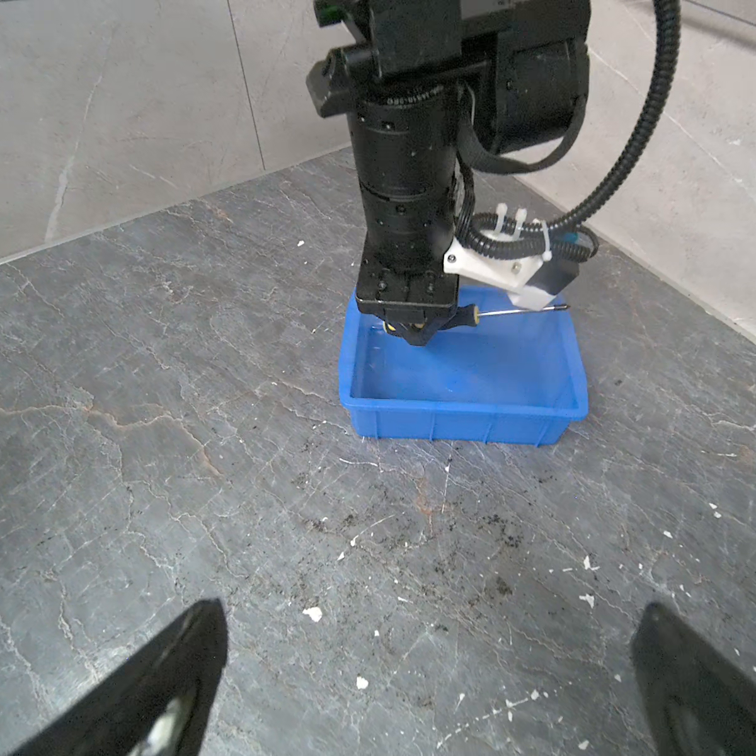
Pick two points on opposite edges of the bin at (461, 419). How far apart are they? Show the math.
Actual span ~ 20.2 cm
Edge pixels: (339, 357), (584, 368)
Apparent span = sqrt((584 - 339)**2 + (368 - 357)**2) = 245 px
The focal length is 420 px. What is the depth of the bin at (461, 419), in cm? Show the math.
Distance from the camera = focal length * actual span / apparent span = 420 * 20.2 / 245 = 34.6 cm
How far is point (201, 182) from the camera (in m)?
0.619
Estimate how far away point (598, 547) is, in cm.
33.4
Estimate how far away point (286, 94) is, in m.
0.626
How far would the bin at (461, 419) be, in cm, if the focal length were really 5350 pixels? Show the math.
Distance from the camera = focal length * actual span / apparent span = 5350 * 20.2 / 245 = 441.1 cm
